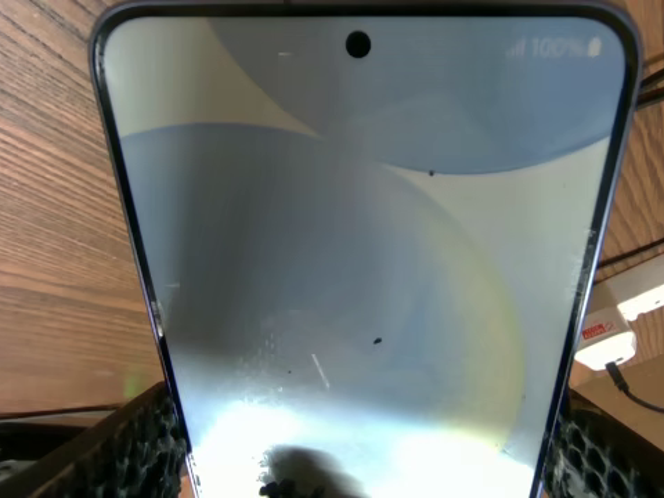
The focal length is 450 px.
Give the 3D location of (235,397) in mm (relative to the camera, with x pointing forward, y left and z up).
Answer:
(84, 17, -27)

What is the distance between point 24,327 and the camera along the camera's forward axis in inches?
10.31

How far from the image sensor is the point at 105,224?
20.8 cm

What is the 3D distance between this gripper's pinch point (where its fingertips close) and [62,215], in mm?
167

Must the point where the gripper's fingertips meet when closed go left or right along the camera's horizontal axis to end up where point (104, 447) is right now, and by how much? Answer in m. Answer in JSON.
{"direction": "left", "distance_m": 0.042}

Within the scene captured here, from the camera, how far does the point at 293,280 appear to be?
73 mm

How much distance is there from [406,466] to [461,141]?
0.06 meters

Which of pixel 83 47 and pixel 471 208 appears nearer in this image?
pixel 471 208

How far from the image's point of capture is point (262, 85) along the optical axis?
6.1cm

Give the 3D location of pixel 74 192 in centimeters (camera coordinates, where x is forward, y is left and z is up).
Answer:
(19.0, 10.3, 2.3)

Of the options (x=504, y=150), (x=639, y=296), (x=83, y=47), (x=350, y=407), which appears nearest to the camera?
(x=504, y=150)

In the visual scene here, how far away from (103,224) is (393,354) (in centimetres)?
17.5

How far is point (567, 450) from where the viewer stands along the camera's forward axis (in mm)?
79

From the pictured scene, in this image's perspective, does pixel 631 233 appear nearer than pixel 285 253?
No

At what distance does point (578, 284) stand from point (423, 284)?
25 mm

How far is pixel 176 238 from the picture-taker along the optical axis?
0.239 ft

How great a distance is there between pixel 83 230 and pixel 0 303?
75mm

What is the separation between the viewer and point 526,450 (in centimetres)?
8.2

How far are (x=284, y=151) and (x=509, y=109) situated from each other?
0.104 feet

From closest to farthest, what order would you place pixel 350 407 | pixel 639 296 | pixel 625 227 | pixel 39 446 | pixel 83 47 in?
pixel 350 407
pixel 83 47
pixel 625 227
pixel 639 296
pixel 39 446

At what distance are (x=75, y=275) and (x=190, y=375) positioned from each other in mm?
181

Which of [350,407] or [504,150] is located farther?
[350,407]

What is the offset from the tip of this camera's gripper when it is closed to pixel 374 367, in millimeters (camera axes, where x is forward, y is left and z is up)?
(-17, 1, 13)

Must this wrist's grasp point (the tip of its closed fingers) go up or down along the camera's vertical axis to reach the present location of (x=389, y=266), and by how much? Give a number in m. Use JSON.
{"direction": "up", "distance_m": 0.031}

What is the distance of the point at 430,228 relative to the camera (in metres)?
0.07

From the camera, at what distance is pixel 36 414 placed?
14.22 inches

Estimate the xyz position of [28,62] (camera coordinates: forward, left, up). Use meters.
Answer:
(0.146, 0.092, 0.057)
